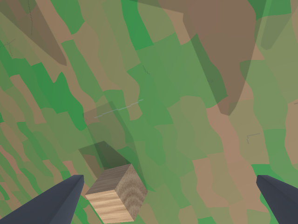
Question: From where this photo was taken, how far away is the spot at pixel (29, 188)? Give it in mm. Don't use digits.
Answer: two hundred twenty-four millimetres

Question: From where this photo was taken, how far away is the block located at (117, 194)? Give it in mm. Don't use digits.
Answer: one hundred forty-two millimetres

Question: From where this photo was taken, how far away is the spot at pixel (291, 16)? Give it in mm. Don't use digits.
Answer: ninety-six millimetres

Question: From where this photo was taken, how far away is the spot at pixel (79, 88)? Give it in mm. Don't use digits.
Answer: one hundred fifty-one millimetres

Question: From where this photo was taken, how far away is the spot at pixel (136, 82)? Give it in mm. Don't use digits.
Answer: one hundred thirty-four millimetres

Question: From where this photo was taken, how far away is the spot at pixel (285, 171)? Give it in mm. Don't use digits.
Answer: one hundred twenty-six millimetres

